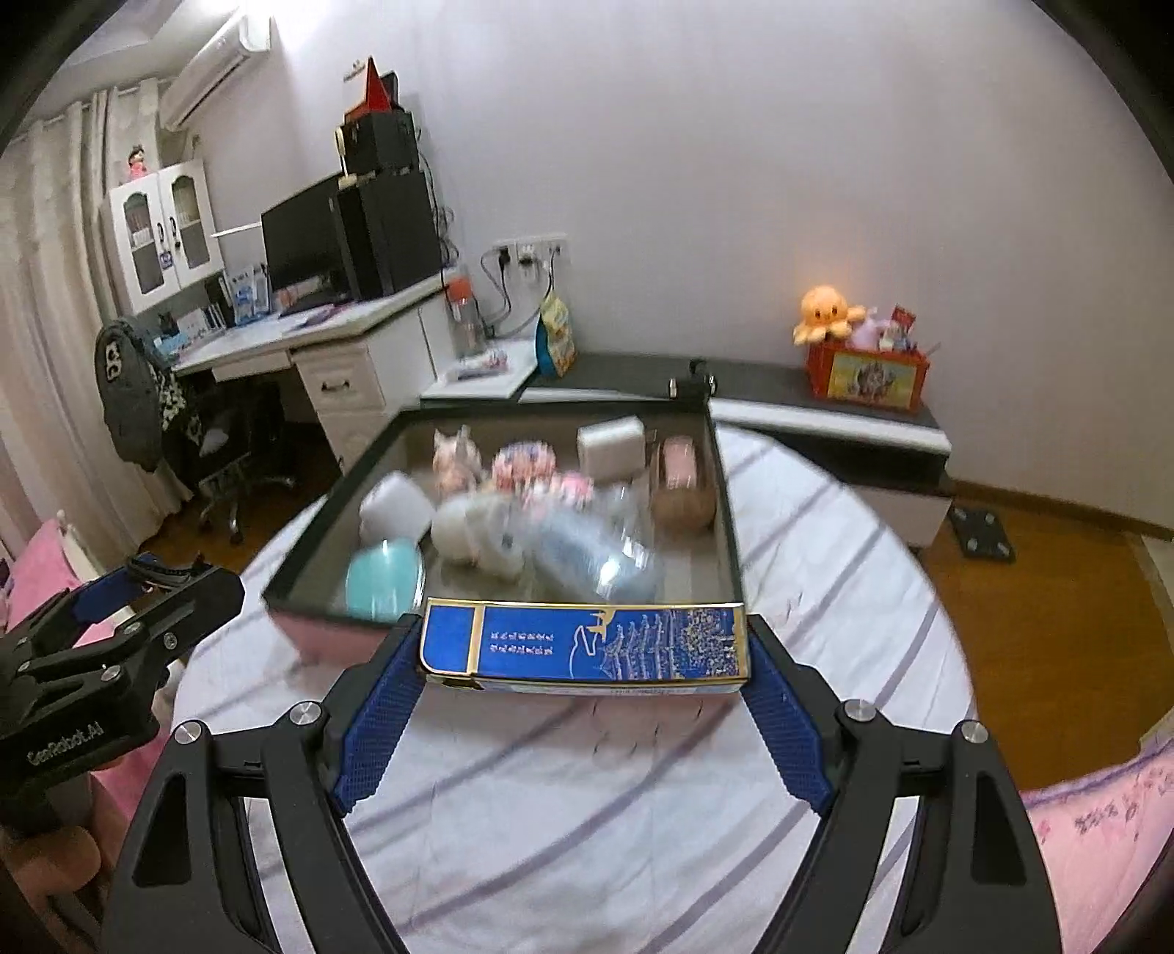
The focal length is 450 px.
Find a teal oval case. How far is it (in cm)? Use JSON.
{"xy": [386, 577], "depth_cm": 25.5}
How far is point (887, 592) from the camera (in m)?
0.246
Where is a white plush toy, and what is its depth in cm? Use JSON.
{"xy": [470, 536], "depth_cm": 27.7}
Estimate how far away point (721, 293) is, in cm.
117.2
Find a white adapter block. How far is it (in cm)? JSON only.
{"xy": [611, 442], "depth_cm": 34.8}
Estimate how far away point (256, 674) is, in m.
0.242
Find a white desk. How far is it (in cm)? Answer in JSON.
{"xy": [345, 353], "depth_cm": 101.6}
